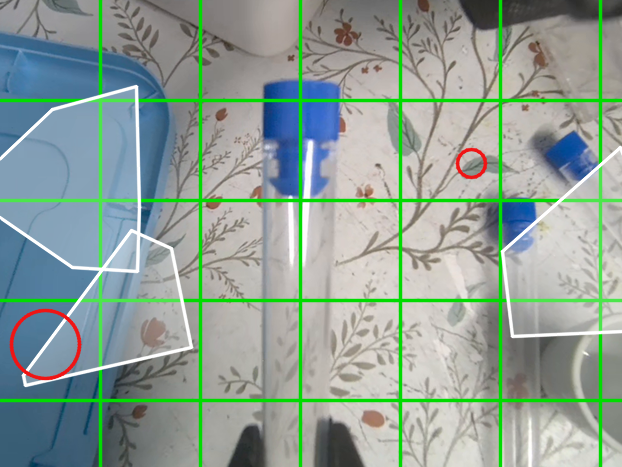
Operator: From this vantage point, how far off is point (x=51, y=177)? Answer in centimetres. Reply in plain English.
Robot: The depth is 19.3 centimetres.
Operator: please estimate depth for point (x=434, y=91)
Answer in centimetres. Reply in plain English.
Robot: It's about 21.7 centimetres away.
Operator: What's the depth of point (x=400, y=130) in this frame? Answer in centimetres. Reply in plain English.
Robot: 21.1 centimetres or so.
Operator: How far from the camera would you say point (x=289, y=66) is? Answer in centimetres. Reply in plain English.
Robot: Its depth is about 21.7 centimetres.
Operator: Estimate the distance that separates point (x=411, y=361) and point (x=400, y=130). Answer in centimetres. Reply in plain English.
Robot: approx 10.4 centimetres
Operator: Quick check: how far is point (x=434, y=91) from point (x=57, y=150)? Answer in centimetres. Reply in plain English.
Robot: Roughly 19.3 centimetres.
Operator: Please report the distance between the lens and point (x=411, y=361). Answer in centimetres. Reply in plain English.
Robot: It's roughly 18.7 centimetres from the lens.
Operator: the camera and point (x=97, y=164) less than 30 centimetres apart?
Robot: yes
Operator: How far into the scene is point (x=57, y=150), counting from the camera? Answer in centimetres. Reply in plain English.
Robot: Maybe 19.6 centimetres.
